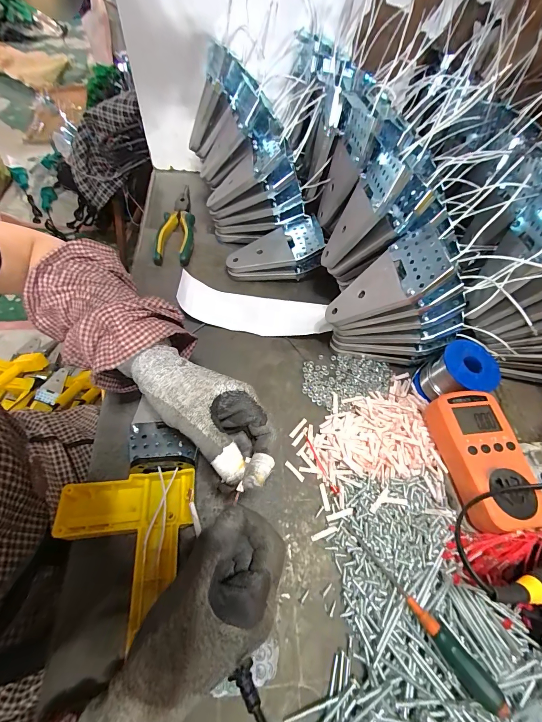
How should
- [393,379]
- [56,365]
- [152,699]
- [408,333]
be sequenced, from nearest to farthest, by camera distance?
[152,699]
[408,333]
[393,379]
[56,365]

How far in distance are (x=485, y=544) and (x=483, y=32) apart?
2.137ft

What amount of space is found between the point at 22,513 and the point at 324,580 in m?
0.283

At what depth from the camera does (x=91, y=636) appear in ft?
0.834

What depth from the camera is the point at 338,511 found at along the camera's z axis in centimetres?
31.6

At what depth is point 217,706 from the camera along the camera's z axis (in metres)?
0.241

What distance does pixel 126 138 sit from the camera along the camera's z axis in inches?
22.32

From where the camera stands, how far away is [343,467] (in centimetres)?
33.6

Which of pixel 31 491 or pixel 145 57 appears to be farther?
pixel 145 57

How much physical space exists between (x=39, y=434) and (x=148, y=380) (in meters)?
0.317

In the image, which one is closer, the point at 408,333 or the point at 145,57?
the point at 408,333

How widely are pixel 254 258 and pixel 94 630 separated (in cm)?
43.4

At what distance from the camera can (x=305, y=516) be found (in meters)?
0.316

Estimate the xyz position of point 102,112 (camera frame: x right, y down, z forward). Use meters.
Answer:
(-0.307, -0.451, 0.569)

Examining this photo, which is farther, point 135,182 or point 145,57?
point 135,182

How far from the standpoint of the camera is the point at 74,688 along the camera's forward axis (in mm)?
237

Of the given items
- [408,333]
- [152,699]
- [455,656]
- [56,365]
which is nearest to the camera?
[152,699]

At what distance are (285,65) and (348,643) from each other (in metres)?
0.721

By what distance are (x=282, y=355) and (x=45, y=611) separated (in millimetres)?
401

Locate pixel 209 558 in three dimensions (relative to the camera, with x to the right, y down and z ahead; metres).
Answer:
(-0.039, 0.126, 0.199)

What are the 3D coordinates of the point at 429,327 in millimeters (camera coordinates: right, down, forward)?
(173, -37, 340)

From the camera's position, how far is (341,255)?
0.375 metres

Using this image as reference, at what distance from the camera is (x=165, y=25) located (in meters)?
0.435
